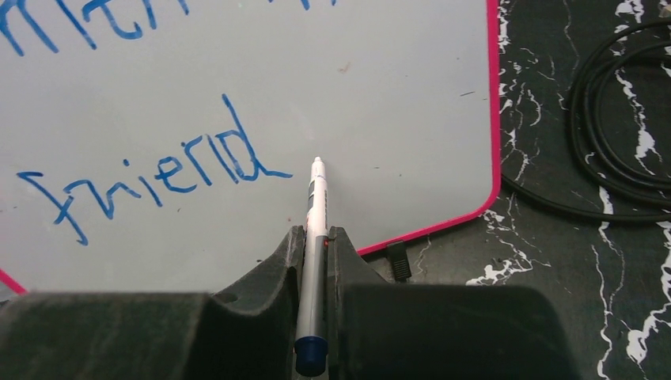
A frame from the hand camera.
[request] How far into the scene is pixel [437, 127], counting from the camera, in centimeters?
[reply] About 21.4 centimeters from the camera.
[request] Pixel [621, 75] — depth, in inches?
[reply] It's about 12.0 inches away.
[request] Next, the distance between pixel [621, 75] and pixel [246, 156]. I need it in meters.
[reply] Around 0.337 meters.
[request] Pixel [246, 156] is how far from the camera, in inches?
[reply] The depth is 8.2 inches.
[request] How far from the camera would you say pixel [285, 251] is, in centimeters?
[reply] Depth: 11.0 centimeters.
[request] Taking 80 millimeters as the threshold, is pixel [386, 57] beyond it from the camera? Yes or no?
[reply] Yes.
